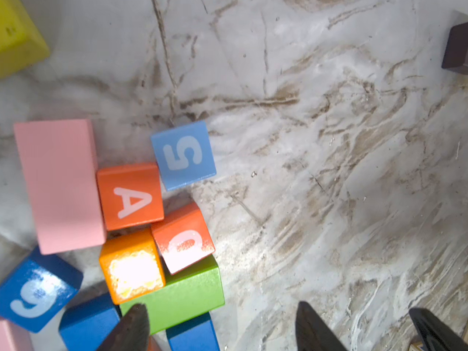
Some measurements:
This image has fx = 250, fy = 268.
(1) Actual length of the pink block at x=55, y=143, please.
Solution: About 59 mm.
